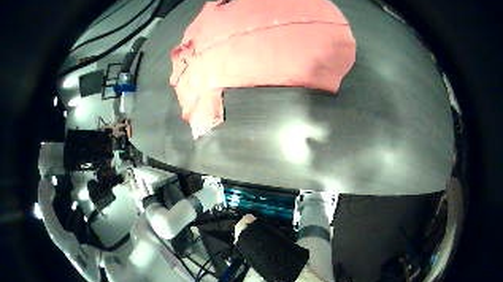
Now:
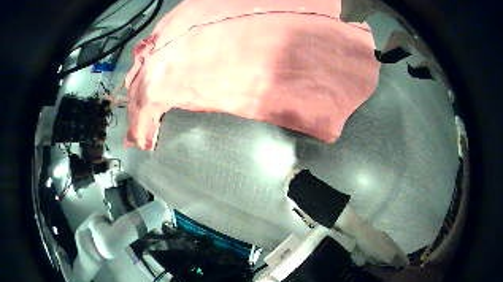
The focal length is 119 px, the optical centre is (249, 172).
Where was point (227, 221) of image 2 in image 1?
[280, 174]
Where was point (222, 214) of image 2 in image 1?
[276, 169]
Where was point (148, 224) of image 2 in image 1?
[203, 205]
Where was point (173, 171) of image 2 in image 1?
[233, 149]
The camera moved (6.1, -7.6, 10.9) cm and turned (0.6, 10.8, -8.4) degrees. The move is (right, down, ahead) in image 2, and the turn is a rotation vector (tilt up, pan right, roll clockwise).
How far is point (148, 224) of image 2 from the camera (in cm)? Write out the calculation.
Match in image 1: (203, 205)
Lens distortion: too large to triangulate
Estimated depth ≈ 31.7 cm
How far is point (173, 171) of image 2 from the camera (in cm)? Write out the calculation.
Match in image 1: (233, 149)
Lens distortion: too large to triangulate
Estimated depth ≈ 23.0 cm
